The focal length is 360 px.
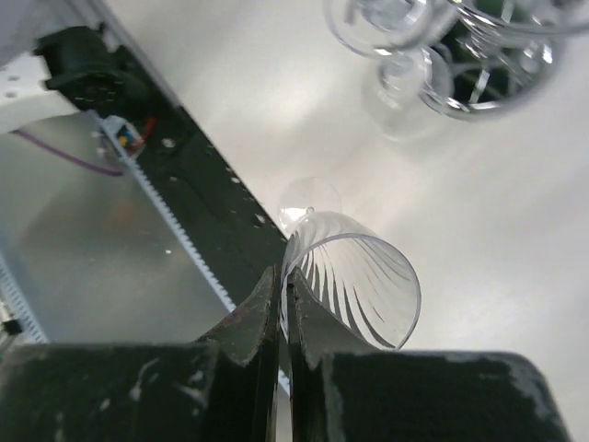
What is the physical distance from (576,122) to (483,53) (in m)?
0.11

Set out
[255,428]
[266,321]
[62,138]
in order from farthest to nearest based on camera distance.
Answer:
[62,138]
[266,321]
[255,428]

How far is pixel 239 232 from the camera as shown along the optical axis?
489 millimetres

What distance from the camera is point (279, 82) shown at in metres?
0.47

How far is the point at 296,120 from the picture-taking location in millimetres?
461

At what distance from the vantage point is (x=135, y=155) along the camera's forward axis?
1.803 ft

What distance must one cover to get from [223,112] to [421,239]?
1.023 feet

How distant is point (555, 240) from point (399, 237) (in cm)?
15.4

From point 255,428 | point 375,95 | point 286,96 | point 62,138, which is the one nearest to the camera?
point 255,428

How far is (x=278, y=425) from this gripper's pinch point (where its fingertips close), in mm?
74

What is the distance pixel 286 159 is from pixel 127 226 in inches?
11.05

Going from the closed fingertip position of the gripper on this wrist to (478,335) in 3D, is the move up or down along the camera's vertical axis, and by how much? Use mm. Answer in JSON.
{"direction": "down", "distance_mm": 102}

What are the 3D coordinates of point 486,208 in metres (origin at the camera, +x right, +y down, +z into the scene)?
(0.207, -0.017, 0.386)

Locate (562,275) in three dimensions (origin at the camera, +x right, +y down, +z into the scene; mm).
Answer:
(273, 52, 362)

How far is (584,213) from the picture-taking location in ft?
1.16

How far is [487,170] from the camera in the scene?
38.5cm

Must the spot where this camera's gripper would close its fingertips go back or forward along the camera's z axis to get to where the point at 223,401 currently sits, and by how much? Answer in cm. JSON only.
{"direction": "back", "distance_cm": 11.6}

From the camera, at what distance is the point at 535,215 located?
37.0 cm

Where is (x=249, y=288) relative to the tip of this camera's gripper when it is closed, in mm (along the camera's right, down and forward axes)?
(-56, 66, 335)

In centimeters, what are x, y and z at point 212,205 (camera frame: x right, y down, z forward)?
(-11.5, -2.6, 50.4)

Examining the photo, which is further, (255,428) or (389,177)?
(389,177)

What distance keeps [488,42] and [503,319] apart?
0.29 meters

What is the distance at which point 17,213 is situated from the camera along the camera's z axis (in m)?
0.65

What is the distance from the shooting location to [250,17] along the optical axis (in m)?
0.48

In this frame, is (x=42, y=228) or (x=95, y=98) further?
(x=42, y=228)

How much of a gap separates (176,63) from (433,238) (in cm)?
43.1

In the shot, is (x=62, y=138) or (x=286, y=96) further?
(x=62, y=138)
